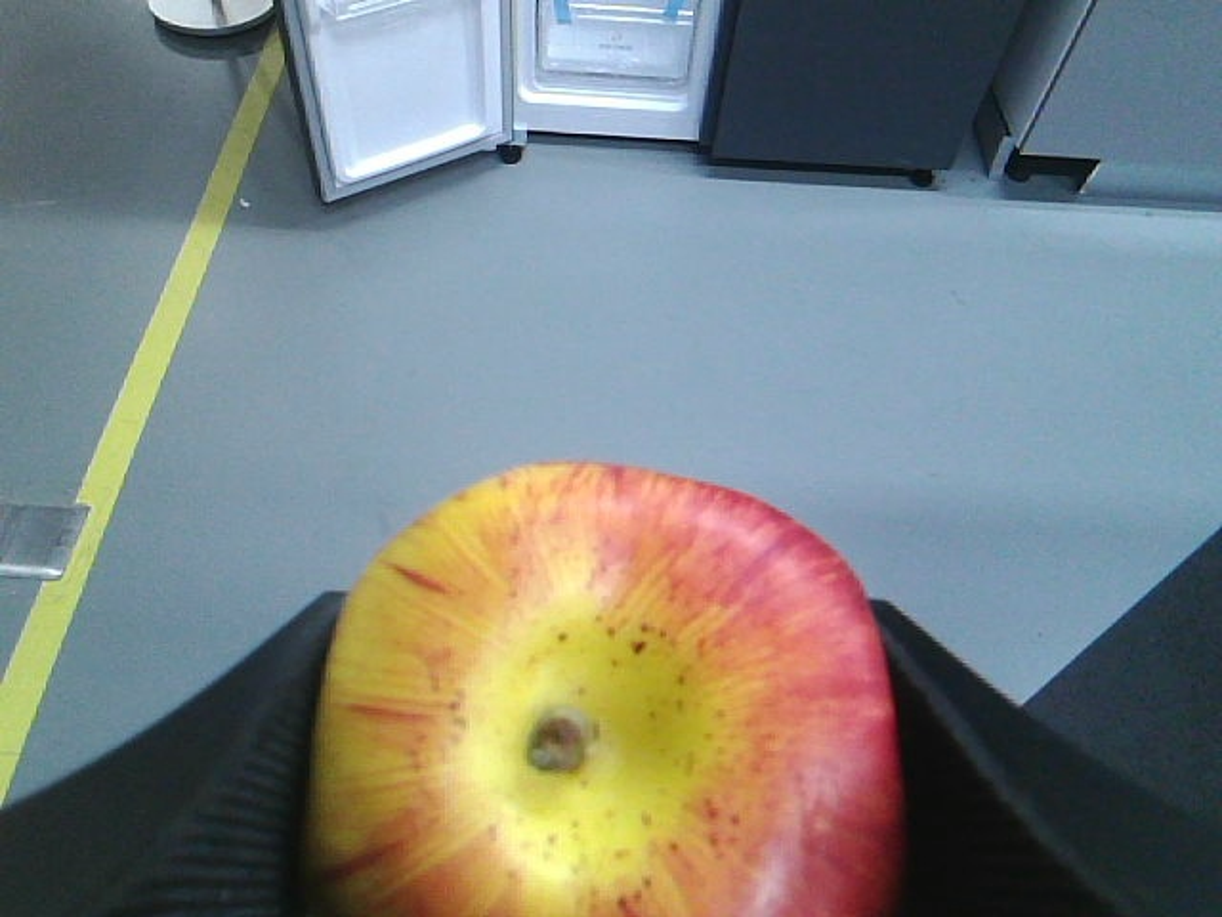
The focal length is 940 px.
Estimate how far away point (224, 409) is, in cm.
143.0
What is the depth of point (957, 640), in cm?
128.1
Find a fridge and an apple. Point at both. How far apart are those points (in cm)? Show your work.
Fridge: pixel (409, 86), depth: about 158.6 cm
Apple: pixel (604, 702), depth: about 9.8 cm
Offset in the image plane: about 69.1 cm
Depth offset = 158.6 - 9.8 = 148.8 cm
Straight-line distance = sqrt(offset in the image plane^2 + depth offset^2) = sqrt(69.1^2 + 148.8^2) = 164.1 cm
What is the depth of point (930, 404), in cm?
153.2
